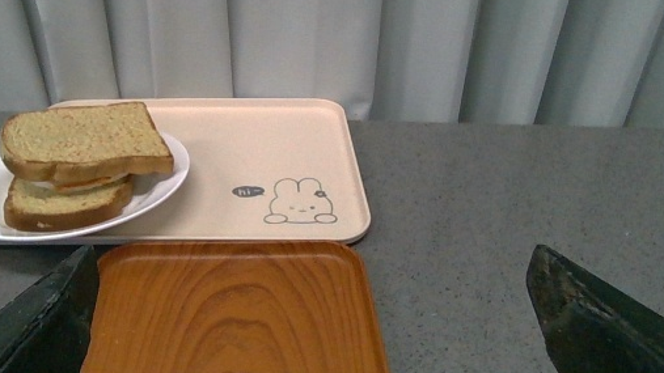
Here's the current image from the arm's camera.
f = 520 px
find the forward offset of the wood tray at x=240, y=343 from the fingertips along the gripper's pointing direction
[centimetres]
Roughly 17.4 cm.

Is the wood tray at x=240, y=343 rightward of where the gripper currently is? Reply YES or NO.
NO.

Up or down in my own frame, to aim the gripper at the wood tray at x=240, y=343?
Down.

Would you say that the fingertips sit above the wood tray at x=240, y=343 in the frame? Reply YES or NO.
YES.

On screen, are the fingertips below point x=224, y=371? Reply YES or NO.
NO.

